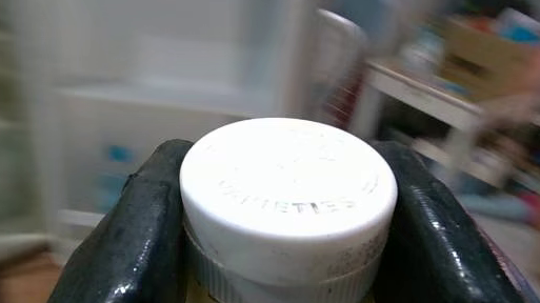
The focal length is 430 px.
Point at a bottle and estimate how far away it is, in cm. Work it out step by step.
Pixel: (288, 198)
Edge pixels: (190, 257), (377, 259)
Size in the image = √((377 − 190)² + (259 − 257)²) = 187 px
True size ≈ 3.0 cm
Distance = focal length × true size ÷ size in the image = 430 × 3.0 ÷ 187 = 6.9 cm
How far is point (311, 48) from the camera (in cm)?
58.5
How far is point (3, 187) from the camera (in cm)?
88.7
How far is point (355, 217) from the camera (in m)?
0.063
